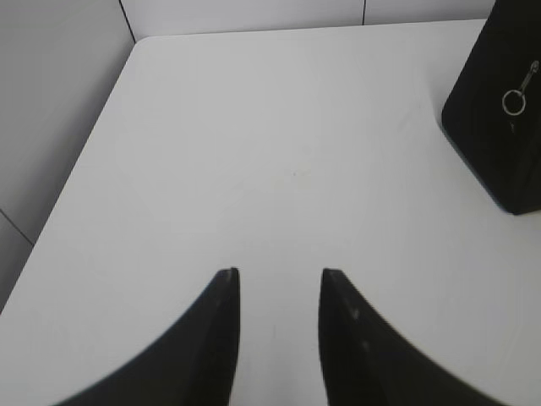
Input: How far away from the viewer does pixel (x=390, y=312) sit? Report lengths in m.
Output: Roughly 0.355 m.
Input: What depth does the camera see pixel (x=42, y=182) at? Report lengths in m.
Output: 0.501 m.
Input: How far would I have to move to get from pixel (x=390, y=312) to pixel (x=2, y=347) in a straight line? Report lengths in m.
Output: My estimate is 0.334 m.
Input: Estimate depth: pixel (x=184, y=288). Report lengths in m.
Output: That's 0.385 m.
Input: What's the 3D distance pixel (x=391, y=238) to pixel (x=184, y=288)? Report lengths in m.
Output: About 0.202 m apart.
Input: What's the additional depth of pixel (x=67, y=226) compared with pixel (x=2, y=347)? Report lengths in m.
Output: 0.084 m behind.
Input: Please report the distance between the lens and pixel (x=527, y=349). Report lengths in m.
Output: The depth is 0.326 m.
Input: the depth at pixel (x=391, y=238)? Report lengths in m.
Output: About 0.403 m from the camera.
